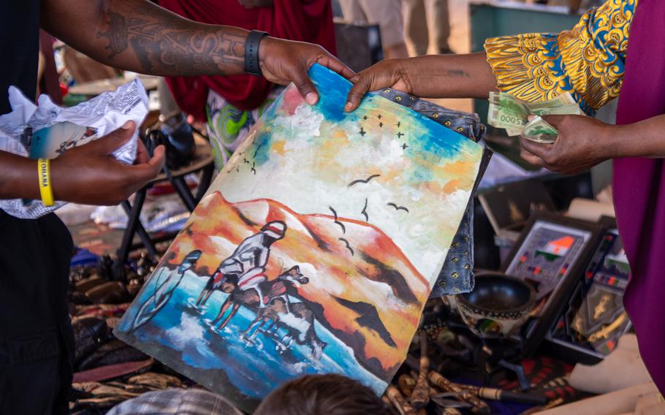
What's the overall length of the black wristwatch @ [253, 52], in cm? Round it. ~7 centimetres
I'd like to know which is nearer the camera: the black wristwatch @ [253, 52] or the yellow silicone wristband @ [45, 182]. the yellow silicone wristband
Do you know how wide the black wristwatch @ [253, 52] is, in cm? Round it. ~2 centimetres
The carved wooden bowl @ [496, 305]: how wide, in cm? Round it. ~16 centimetres
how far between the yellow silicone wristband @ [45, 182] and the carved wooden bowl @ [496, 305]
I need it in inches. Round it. ~47 inches
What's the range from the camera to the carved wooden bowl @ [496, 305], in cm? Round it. ~218 centimetres
